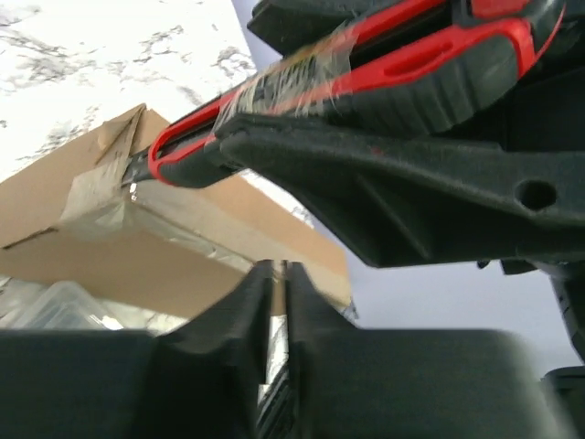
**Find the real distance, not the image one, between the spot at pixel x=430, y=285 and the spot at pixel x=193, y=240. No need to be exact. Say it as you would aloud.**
twenty-five inches

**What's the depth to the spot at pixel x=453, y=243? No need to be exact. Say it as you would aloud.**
five inches

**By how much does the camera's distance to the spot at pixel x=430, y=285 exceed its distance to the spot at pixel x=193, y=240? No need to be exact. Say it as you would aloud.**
twenty inches

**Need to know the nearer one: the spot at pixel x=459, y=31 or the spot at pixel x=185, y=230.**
the spot at pixel x=459, y=31

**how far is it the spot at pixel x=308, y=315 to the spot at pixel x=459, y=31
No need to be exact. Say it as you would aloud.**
three inches

